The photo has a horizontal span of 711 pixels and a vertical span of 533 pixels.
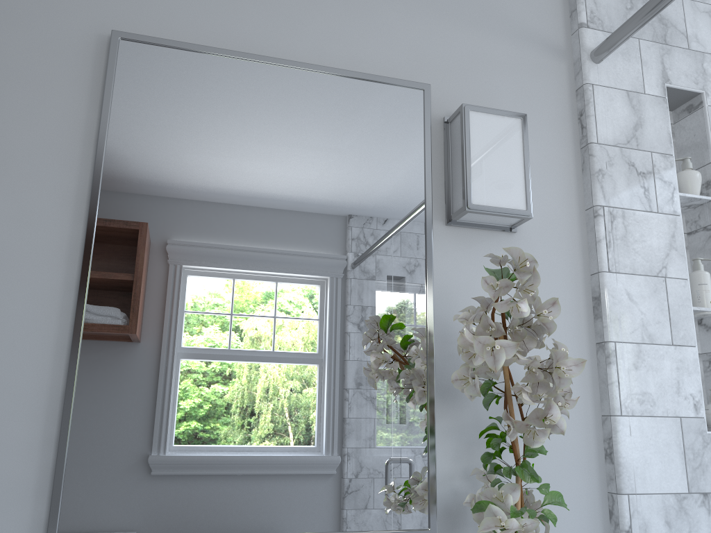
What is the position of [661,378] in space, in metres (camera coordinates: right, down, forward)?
(2.05, 0.75, 4.13)

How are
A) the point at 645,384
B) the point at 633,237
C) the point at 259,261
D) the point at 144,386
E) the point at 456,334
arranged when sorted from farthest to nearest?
the point at 633,237 > the point at 645,384 > the point at 456,334 > the point at 259,261 > the point at 144,386

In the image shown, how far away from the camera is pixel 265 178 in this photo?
1264 mm

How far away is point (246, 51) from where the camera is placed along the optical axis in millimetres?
1349

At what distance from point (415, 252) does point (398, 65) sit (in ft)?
1.52

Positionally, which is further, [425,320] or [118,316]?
[425,320]

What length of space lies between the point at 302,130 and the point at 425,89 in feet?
1.04

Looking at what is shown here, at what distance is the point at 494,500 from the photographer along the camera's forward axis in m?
1.04

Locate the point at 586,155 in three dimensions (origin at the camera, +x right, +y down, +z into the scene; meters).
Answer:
(0.57, -0.27, 1.51)

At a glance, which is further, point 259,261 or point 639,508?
point 639,508

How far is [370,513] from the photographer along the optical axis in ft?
3.82

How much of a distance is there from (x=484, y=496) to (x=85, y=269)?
0.82m

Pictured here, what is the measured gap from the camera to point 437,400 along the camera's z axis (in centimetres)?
128

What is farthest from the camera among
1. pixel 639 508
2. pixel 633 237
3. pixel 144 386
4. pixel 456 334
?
pixel 633 237

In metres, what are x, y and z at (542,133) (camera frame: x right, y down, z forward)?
(0.46, -0.33, 1.52)

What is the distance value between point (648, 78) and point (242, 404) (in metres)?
5.09

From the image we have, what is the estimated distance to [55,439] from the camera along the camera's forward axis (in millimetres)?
1073

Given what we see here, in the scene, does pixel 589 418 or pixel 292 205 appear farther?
pixel 589 418

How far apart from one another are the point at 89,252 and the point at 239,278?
275 millimetres

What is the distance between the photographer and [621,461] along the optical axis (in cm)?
132

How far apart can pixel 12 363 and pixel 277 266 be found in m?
0.50

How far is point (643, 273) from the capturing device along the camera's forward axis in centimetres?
457

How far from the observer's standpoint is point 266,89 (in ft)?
4.30
